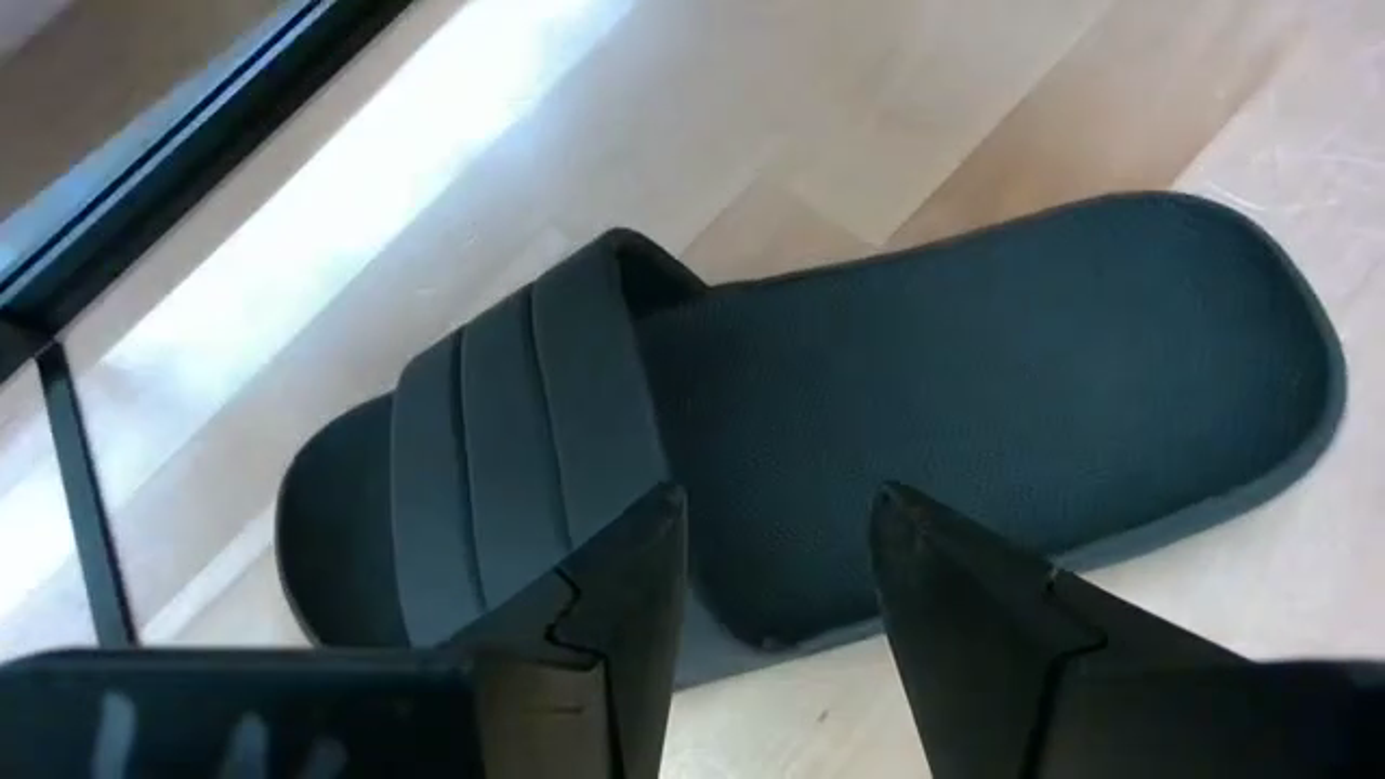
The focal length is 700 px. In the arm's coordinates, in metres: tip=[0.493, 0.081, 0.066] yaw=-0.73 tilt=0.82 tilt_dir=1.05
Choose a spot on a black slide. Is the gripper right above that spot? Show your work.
Black slide: at (866, 455)
Where the gripper would land: (785, 561)
Gap right in the image: about 0.017 m
Gap up in the image: about 0.021 m
Image right, in the arm's axes = (cos(yaw), sin(yaw)) = (cos(-0.73), sin(-0.73)) = (0.745, -0.667)
Image up, in the arm's axes = (-sin(yaw), cos(yaw)) = (0.667, 0.745)
Move = gap right * image right + gap up * image up = 0.017 * (0.745, -0.667) + 0.021 * (0.667, 0.745) = (0.027, 0.004) m
Target = tip + move = (0.493, 0.081) + (0.027, 0.004) = (0.520, 0.085) m
Distance to move = sqrt(0.027^2 + 0.004^2) = 0.027 m
Lined up (within 0.02 m)? 0.027 >= 0.02, so no
